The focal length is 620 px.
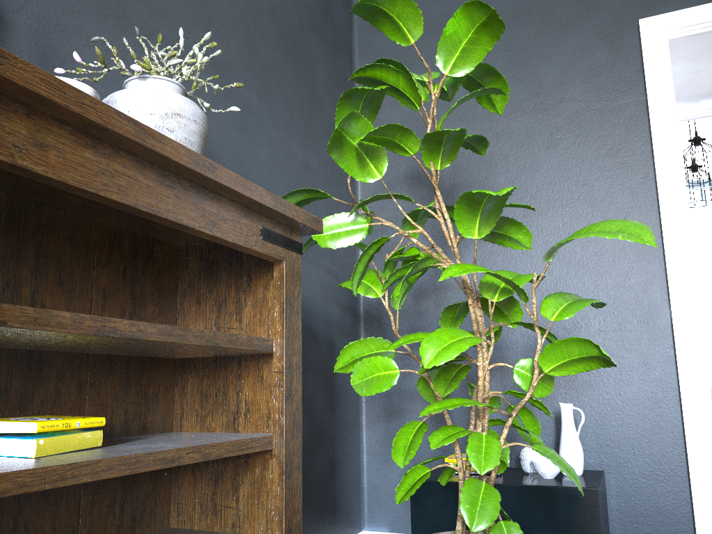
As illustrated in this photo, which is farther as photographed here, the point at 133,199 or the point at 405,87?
the point at 405,87

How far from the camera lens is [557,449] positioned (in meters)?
2.57

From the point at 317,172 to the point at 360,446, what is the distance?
1.29 meters

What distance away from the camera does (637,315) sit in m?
2.53

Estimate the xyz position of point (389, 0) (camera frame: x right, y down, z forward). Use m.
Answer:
(0.10, -0.84, 1.87)

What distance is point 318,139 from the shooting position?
110 inches

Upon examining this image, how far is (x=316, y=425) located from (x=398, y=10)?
158 cm

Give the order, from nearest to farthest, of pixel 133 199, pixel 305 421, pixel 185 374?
pixel 133 199, pixel 185 374, pixel 305 421

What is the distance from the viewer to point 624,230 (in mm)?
1392

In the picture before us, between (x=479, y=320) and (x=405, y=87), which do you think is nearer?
(x=479, y=320)

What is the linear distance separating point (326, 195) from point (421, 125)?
120 cm

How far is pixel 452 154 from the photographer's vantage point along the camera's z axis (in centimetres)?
180

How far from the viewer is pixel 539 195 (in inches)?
109

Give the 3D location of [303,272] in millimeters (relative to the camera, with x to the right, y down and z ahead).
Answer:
(-216, -16, 2532)

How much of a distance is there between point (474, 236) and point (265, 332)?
25.3 inches

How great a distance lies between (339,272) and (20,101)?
6.67 feet

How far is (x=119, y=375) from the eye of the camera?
151 centimetres

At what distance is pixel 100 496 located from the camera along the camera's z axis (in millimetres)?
1425

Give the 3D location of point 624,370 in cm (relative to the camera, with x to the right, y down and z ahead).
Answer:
(110, 38, 251)

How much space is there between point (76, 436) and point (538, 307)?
2041 mm

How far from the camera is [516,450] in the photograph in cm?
263

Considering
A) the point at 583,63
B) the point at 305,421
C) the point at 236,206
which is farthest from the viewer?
the point at 583,63

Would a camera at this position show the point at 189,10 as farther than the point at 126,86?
Yes
